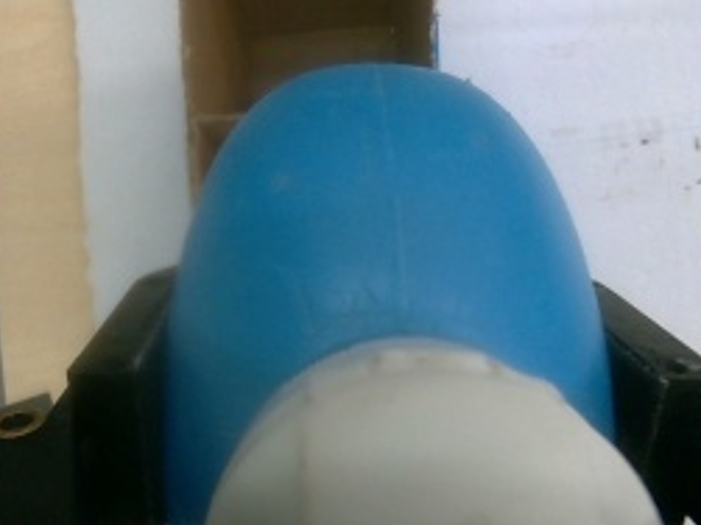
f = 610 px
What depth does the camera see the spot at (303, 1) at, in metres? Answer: around 0.364 m
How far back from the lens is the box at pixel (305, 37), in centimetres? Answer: around 40.3 cm
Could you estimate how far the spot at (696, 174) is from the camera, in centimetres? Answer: around 39.7 cm
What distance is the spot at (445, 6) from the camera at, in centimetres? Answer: around 40.6 cm
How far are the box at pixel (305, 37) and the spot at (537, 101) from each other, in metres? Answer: around 0.155 m
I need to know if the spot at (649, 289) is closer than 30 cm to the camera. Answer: no
